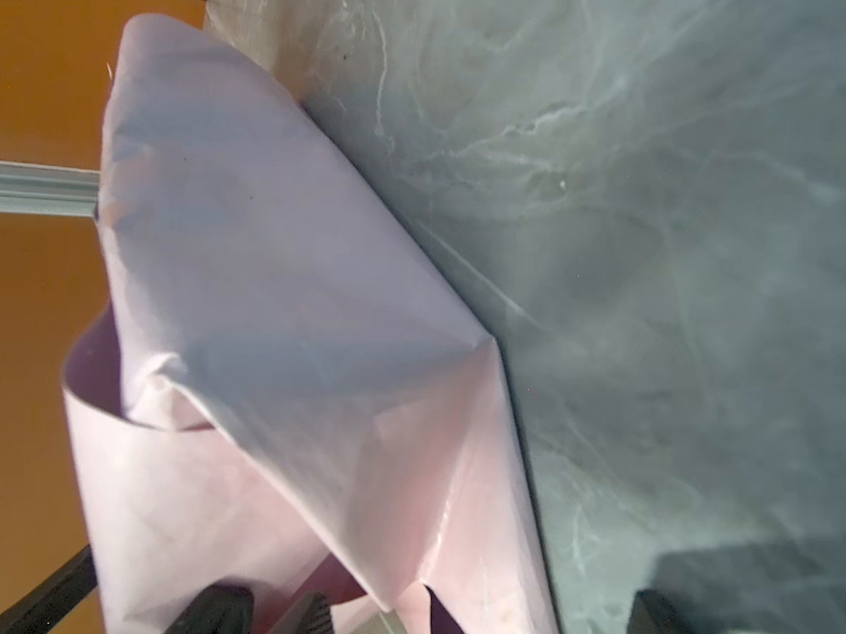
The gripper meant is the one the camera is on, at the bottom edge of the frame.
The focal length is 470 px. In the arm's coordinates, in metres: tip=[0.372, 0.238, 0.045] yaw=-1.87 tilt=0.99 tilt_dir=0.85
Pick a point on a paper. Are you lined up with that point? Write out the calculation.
Paper: at (295, 439)
Going straight down, the gripper lands at: (578, 562)
Gap right in the image ≈ -0.020 m
Gap up in the image ≈ 0.034 m
Image right, in the arm's axes = (cos(yaw), sin(yaw)) = (cos(-1.87), sin(-1.87)) = (-0.295, -0.956)
Image up, in the arm's axes = (-sin(yaw), cos(yaw)) = (0.956, -0.295)
Move = gap right × image right + gap up × image up = -0.020 × (-0.295, -0.956) + 0.034 × (0.956, -0.295) = (0.038, 0.009) m
Target = tip + move = (0.372, 0.238) + (0.038, 0.009) = (0.410, 0.247) m
Length of the move = √(0.038² + 0.009²) = 0.039 m
Lined up (within 0.02 m)? 0.039 ≥ 0.02, so no
